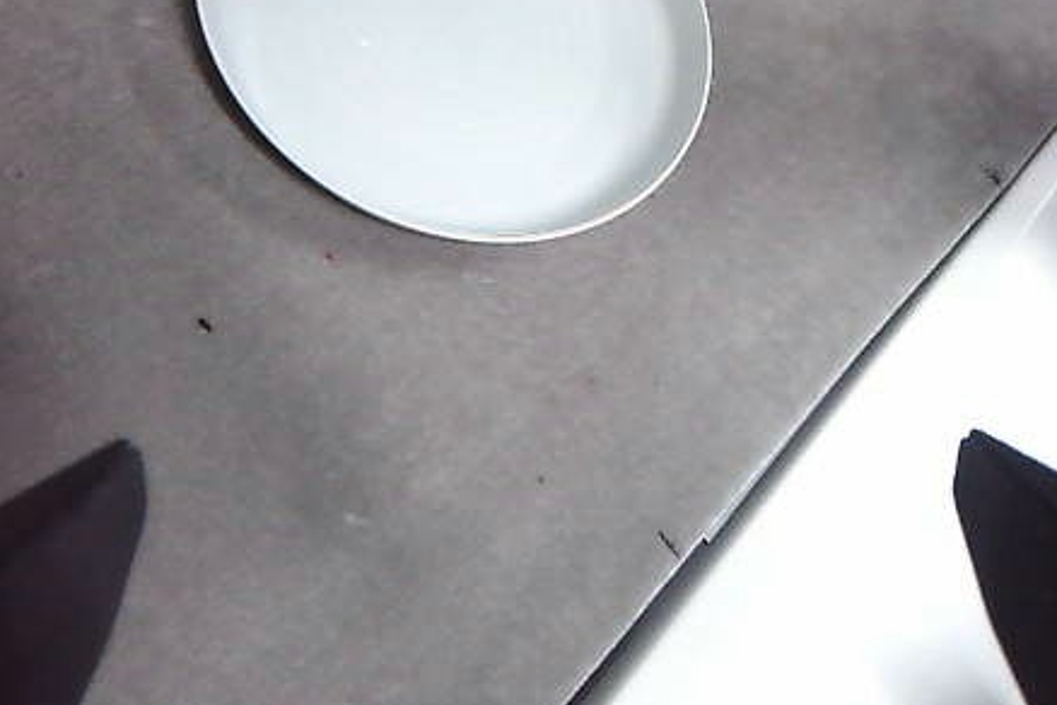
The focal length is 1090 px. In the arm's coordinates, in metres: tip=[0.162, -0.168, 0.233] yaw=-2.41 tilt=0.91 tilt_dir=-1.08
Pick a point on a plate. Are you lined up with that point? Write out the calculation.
Plate: pixel (452, 13)
Spot straight below the gripper: (339, 681)
Error right in the image: about 0.019 m
Error up in the image: about 0.222 m
Image right, in the arm's axes = (cos(yaw), sin(yaw)) = (cos(-2.41), sin(-2.41)) = (-0.744, -0.668)
Image up, in the arm's axes = (-sin(yaw), cos(yaw)) = (0.668, -0.744)
Move = error right * image right + error up * image up = 0.019 * (-0.744, -0.668) + 0.222 * (0.668, -0.744) = (0.134, -0.178) m
Target = tip + move = (0.162, -0.168) + (0.134, -0.178) = (0.296, -0.346) m
Distance to move = sqrt(0.134^2 + (-0.178)^2) = 0.223 m
Lined up (within 0.02 m)? 0.223 >= 0.02, so no
